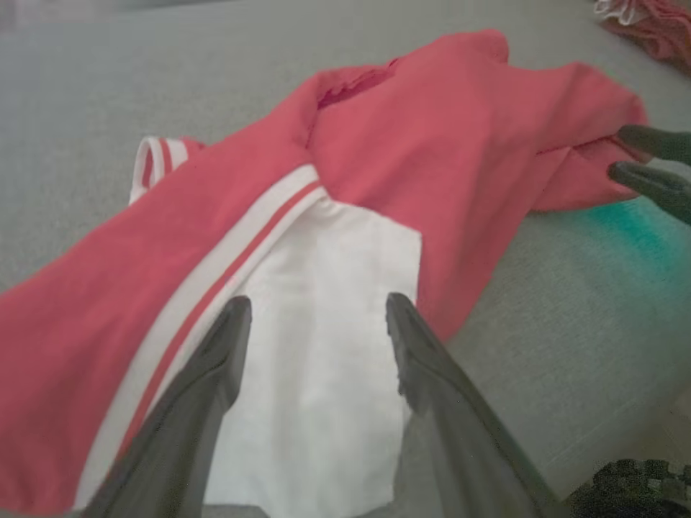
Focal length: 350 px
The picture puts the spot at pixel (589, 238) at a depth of 233 mm.
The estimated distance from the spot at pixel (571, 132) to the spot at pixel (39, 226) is 290 mm.
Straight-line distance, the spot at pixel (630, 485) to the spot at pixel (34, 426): 567 mm.
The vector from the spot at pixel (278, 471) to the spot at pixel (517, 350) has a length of 133 mm.
